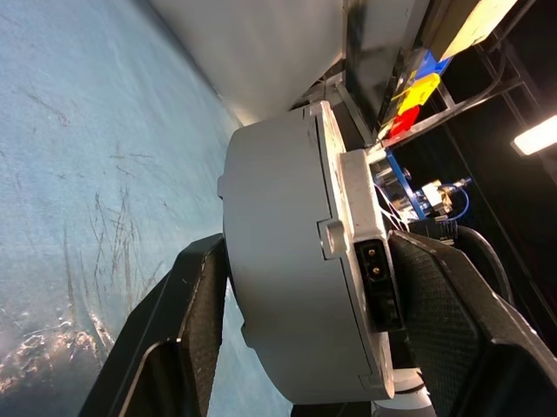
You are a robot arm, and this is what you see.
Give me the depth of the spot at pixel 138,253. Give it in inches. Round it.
9 inches
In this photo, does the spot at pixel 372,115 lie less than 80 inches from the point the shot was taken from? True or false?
true
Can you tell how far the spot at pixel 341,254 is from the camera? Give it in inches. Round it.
3 inches
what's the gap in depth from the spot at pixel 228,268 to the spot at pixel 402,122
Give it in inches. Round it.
48 inches
